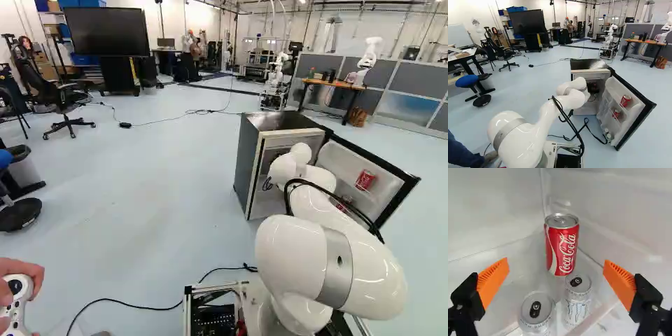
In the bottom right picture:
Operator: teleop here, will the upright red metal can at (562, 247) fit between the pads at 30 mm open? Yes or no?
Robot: No
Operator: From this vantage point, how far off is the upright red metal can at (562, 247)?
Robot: The depth is 188 mm.
